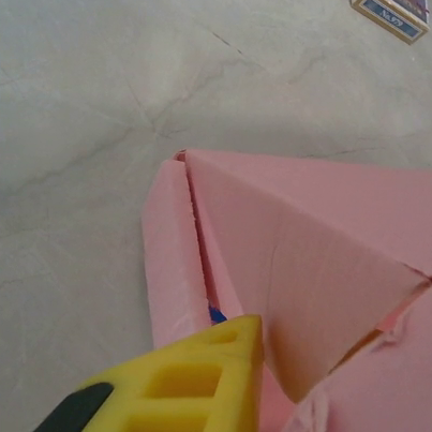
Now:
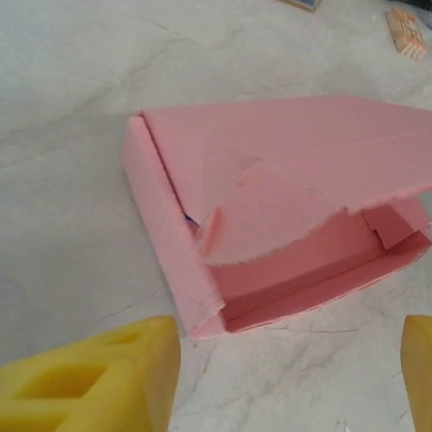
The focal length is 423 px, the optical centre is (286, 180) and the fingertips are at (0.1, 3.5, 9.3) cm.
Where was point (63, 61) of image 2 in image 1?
[71, 76]
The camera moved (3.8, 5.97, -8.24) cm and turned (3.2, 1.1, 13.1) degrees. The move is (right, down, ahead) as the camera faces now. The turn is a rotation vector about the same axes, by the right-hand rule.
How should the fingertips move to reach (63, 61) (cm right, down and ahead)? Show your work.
Same point in image 1: (71, 76)
Lens distortion: small
Corrected for the turn = (71, 76) rotated by (-3.2, -1.1, -13.1) degrees = (47, 152)
Shift in y = 152 - 61 = 91 px
Pixels from centre = 152 - 180 = -28 px
Depth = (focal length * move down - pixels from centre * move ahead) / shift = (423 * 5.97 - (-28) * (-8.24)) / 91 = (2525.31 - 230.72) / 91 = 2294.59 / 91 = 25.2 cm
Right of the camera: about -13.4 cm
Down from the camera: about -7.2 cm
Offset = (right, down, depth) - fingertips = (-13.4, -7.2, 25.2) - (0.1, 3.5, 9.3) = (-13.5, -10.7, 15.9) cm
Between the fingers? no
